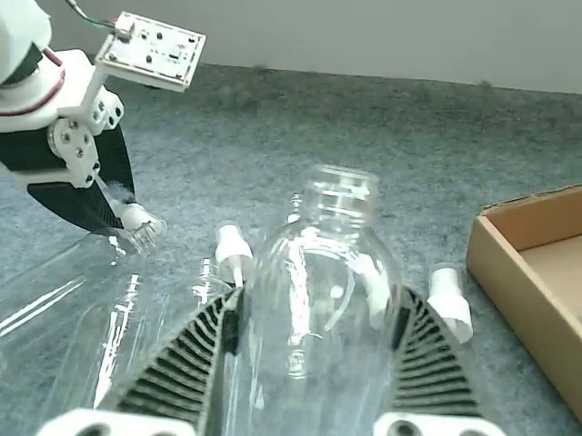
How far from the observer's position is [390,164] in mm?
325

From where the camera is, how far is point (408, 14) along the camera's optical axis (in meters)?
0.39

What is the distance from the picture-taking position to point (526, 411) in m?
0.19

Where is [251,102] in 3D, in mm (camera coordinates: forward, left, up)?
(421, 52, 119)

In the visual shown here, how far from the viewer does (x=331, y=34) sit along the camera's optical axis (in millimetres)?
425

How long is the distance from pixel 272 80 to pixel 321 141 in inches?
5.33

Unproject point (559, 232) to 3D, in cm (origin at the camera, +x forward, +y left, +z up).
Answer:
(24.6, -15.4, -0.9)

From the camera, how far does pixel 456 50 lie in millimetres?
391

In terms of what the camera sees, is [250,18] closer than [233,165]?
No

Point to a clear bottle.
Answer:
(320, 263)

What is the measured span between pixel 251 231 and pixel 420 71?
0.843ft

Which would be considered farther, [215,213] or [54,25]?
[54,25]

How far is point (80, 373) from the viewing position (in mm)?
217

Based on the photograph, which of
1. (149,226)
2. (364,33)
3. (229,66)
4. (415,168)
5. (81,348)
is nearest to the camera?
(81,348)

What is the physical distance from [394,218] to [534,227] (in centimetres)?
8.3

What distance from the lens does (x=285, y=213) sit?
0.29 m

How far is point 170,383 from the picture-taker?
9.0 centimetres

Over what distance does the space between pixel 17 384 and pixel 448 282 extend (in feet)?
0.77
